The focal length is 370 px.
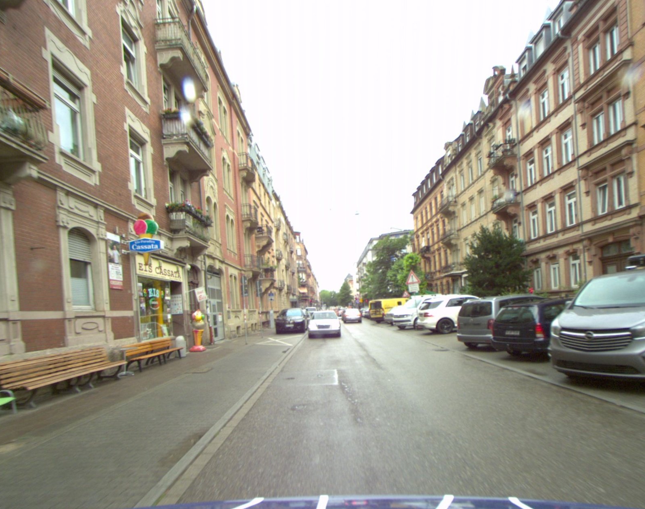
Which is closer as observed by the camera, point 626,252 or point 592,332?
point 592,332

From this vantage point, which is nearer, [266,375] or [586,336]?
[586,336]

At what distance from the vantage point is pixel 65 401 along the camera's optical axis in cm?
693

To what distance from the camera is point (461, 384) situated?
7211 millimetres

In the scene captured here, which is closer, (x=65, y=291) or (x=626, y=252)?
(x=65, y=291)

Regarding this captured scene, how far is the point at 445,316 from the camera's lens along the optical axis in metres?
17.3

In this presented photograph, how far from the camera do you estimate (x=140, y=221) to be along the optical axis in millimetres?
10566

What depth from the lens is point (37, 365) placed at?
676 centimetres

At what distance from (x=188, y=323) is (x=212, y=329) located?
104 inches

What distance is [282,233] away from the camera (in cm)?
5011

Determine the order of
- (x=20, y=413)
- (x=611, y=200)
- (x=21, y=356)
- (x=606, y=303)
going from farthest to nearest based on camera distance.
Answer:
(x=611, y=200)
(x=606, y=303)
(x=21, y=356)
(x=20, y=413)

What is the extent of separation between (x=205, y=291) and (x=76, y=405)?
1065cm

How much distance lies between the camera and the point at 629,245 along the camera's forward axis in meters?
19.5

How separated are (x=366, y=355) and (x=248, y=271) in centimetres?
1496

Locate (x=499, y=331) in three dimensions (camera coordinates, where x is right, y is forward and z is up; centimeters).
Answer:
(455, 927, -201)

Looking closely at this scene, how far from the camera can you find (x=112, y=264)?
10.0 metres

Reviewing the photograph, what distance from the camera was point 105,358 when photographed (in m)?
8.88

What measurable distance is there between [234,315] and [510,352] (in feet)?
53.5

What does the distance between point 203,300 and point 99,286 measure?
5.57m

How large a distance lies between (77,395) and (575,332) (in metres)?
9.59

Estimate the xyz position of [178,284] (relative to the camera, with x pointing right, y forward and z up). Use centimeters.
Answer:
(-550, 1414, -119)

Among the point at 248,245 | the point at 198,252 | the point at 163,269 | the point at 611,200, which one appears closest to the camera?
the point at 163,269

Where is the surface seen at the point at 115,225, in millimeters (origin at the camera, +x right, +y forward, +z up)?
(-5747, 10535, 739)
